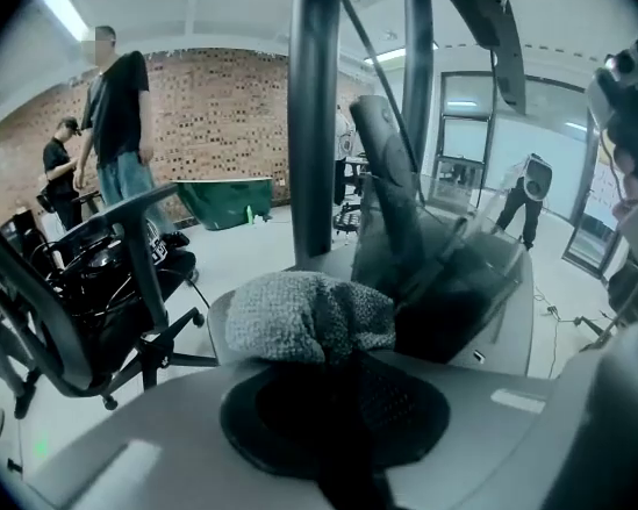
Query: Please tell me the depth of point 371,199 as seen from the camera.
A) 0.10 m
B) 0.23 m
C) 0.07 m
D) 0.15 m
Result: A)
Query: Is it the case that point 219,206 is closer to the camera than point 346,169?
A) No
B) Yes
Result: B)
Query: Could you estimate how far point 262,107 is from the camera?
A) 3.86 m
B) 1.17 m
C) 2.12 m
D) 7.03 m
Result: C)
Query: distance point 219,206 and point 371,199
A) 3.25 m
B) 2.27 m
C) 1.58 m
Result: B)
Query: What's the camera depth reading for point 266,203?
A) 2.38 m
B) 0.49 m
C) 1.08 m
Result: A)
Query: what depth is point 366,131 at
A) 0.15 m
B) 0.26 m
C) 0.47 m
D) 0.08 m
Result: D)
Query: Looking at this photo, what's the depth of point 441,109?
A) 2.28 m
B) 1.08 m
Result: A)
